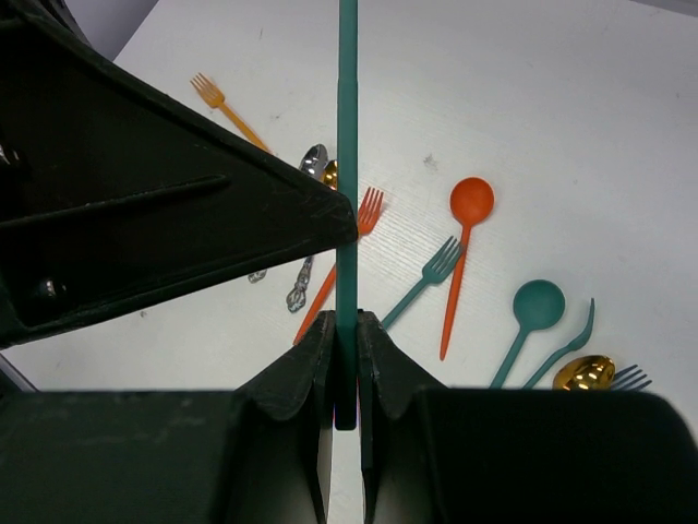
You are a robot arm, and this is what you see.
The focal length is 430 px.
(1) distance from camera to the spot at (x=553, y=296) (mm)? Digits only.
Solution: 369
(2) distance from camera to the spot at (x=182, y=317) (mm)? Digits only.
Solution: 464
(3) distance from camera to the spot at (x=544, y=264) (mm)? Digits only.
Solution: 394
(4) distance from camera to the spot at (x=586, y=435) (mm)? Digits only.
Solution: 32
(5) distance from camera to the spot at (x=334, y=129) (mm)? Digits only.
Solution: 484
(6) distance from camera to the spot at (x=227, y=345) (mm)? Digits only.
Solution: 443
